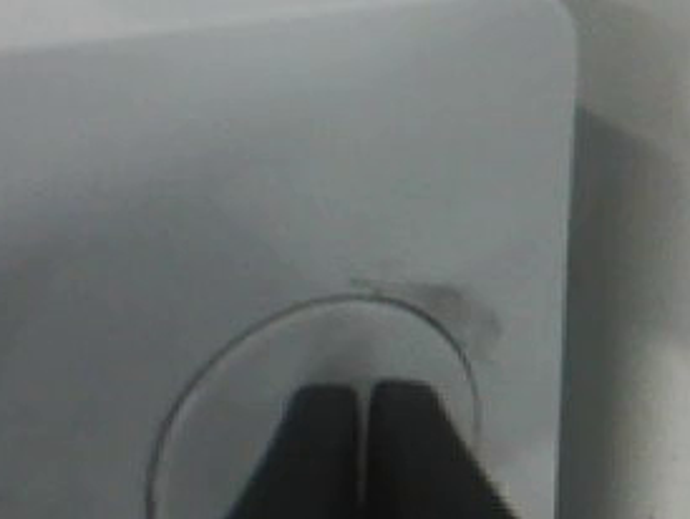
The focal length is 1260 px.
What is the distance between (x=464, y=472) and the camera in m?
0.101

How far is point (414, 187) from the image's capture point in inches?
4.80

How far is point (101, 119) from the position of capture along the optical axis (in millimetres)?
106

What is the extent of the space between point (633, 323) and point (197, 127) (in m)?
0.069

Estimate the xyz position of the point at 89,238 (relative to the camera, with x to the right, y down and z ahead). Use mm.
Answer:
(-22, -2, 109)

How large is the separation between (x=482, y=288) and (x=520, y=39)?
26 mm

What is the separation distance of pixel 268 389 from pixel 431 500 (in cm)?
3.1

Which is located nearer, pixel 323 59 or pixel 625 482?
pixel 323 59

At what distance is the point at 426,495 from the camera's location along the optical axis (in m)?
0.096

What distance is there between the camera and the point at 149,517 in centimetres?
12.3

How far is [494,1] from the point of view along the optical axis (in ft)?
0.391

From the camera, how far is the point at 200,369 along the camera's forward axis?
0.118 meters

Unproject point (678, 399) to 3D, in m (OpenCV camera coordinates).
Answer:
(0.039, 0.016, 0.149)

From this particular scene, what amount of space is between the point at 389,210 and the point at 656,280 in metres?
0.043

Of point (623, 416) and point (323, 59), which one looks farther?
point (623, 416)

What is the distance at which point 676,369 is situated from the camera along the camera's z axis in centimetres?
14.8

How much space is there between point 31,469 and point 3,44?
0.126ft

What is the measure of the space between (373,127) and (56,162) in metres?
0.030

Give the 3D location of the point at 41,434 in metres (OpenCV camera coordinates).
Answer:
(-0.027, 0.015, 0.114)

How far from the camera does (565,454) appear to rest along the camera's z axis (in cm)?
17.4

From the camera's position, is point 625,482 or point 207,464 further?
point 625,482
